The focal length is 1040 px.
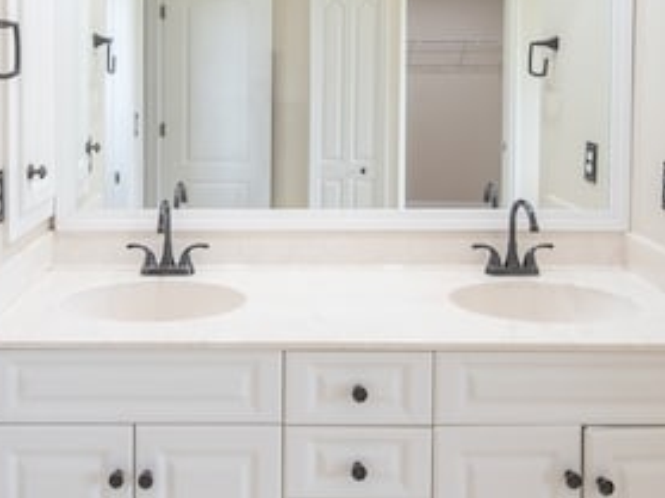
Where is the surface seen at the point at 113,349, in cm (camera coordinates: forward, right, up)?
(195, -42, -19)

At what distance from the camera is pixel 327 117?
2.74 m

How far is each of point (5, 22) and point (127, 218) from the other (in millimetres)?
766

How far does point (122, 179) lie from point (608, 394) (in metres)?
1.34

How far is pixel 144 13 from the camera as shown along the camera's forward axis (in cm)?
267

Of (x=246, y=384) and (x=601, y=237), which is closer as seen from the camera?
(x=246, y=384)

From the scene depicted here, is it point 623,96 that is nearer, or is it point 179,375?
point 179,375

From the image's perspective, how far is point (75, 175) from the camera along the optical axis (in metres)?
2.64

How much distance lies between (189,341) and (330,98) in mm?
1008

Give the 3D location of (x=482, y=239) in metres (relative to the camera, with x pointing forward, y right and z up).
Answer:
(2.74, 0.39, 0.03)

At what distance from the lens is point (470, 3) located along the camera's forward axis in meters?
2.70

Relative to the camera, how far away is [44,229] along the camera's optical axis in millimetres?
2542

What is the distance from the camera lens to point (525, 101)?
108 inches

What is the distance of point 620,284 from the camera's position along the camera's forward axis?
253 centimetres

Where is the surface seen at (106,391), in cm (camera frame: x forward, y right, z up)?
(196, -43, -27)

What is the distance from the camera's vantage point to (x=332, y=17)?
271 cm

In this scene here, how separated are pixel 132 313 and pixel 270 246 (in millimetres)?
426

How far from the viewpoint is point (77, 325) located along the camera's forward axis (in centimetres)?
207

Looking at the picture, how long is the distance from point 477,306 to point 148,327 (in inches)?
33.3

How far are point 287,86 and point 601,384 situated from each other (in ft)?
3.83
